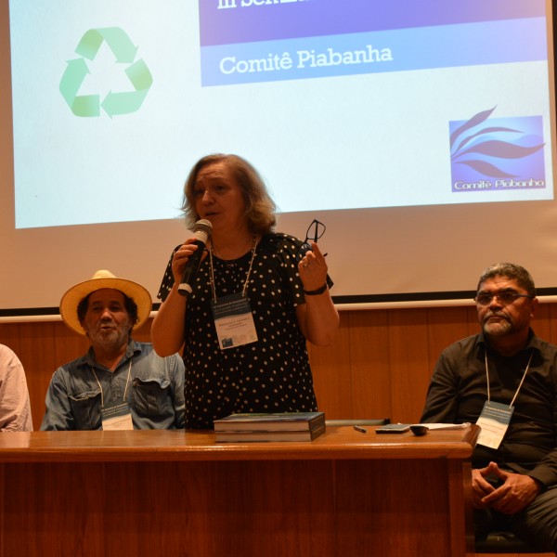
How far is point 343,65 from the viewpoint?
348cm

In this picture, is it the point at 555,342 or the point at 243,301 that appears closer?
the point at 243,301

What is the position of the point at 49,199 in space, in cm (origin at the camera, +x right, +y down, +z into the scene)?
(-113, -39, 380)

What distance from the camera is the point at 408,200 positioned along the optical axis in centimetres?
344

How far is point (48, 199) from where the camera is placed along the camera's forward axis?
380 cm

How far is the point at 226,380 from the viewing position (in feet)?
7.32

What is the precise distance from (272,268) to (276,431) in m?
0.58

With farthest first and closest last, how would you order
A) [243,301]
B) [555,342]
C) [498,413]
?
[555,342] > [498,413] > [243,301]

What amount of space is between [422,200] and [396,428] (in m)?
1.69

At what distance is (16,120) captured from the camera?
152 inches

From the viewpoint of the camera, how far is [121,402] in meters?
2.97

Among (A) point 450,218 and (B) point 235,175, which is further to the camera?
(A) point 450,218

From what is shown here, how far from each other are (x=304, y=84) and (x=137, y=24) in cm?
88

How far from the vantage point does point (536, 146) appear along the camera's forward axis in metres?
3.32

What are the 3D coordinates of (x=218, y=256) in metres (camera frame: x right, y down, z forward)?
(-0.18, -0.07, 2.37)

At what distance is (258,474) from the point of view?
186 cm

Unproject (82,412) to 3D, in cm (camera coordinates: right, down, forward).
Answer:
(-76, 52, 299)

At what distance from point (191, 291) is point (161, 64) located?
178 centimetres

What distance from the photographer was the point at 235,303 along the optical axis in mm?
2217

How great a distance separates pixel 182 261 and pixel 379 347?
1624mm

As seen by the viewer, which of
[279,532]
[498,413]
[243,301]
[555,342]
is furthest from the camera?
[555,342]

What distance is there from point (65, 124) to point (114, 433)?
2077mm

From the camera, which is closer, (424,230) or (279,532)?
(279,532)
